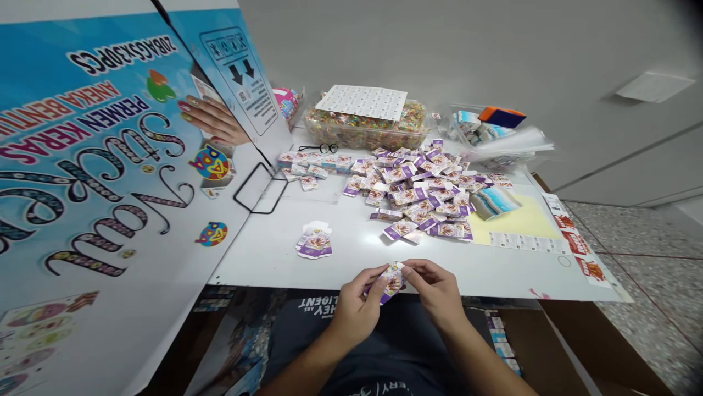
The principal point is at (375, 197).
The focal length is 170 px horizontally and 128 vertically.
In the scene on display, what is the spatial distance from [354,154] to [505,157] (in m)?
0.514

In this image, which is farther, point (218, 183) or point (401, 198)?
point (401, 198)

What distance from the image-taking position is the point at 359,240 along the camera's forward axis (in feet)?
1.360

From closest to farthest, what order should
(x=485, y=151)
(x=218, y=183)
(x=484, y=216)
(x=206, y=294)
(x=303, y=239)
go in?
(x=218, y=183), (x=303, y=239), (x=484, y=216), (x=485, y=151), (x=206, y=294)

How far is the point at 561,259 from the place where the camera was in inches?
17.60

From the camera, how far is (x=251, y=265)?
0.351m

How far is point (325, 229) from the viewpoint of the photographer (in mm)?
417

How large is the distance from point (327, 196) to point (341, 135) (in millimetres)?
312

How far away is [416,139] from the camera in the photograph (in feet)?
1.951

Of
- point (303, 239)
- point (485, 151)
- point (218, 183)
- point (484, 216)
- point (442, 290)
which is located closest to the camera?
point (442, 290)

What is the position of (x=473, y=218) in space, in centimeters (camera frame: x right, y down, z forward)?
(28.1, 7.8, 49.6)

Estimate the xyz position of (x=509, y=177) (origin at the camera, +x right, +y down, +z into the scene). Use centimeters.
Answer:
(49.5, -9.9, 63.8)

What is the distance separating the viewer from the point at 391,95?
1.960 feet

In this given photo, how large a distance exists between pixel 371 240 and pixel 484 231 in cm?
30.3

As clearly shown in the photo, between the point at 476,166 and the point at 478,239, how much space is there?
15.60 inches

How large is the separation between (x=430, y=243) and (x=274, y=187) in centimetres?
46.1

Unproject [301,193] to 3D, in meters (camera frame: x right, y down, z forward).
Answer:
(-0.204, -0.017, 0.481)

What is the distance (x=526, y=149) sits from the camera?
0.517 metres

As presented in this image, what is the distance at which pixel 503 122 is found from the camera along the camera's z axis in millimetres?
666

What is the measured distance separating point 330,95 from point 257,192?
0.485 meters

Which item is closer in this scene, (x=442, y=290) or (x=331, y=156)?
(x=442, y=290)

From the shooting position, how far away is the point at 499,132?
64.8 cm

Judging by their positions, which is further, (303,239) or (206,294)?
(206,294)
